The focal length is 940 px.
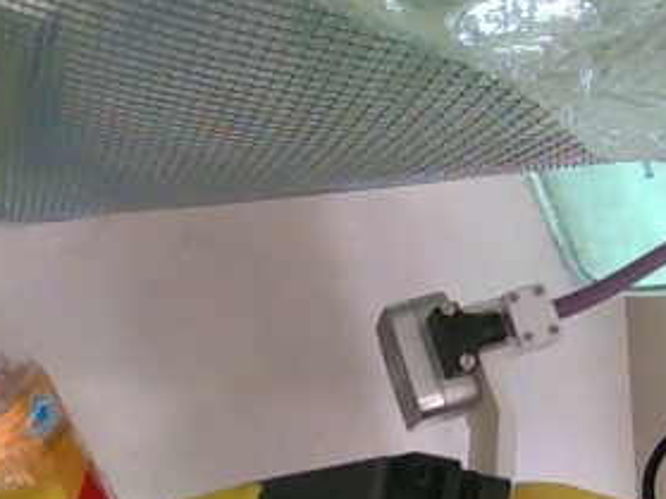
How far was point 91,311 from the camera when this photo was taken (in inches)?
14.80

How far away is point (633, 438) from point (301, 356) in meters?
0.48

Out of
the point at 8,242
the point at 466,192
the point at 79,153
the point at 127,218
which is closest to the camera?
the point at 79,153

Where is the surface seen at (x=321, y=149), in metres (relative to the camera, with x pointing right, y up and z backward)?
(-0.003, 0.023, -0.215)

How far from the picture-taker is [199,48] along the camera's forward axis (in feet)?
0.62

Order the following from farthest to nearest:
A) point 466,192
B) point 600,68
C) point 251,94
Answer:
point 466,192 → point 251,94 → point 600,68

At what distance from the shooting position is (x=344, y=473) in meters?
0.26

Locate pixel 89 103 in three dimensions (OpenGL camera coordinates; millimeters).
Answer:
(-58, 35, -221)

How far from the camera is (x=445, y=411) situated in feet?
1.06

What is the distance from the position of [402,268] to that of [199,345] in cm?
17.0

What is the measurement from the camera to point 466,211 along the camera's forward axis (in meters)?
0.62

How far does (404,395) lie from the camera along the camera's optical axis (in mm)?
331

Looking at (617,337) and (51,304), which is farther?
(617,337)

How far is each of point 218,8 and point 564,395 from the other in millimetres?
580

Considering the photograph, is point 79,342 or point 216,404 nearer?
point 79,342

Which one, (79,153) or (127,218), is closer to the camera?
(79,153)

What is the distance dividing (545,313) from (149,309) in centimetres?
16.7

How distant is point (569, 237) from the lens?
71.1cm

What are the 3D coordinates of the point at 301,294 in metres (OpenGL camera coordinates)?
(-0.016, -0.023, -0.481)

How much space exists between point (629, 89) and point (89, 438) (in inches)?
11.00

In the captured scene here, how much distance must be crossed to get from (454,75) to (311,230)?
0.32 m

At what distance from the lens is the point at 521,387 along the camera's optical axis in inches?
25.78

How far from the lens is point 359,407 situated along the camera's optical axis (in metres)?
0.51
